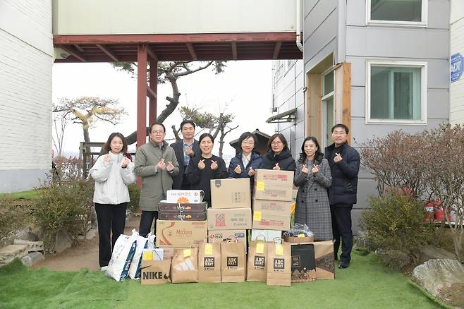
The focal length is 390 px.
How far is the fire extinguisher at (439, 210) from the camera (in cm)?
459.0
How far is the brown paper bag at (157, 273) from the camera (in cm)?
424.6
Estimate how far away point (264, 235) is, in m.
4.449
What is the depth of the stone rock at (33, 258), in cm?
519.9
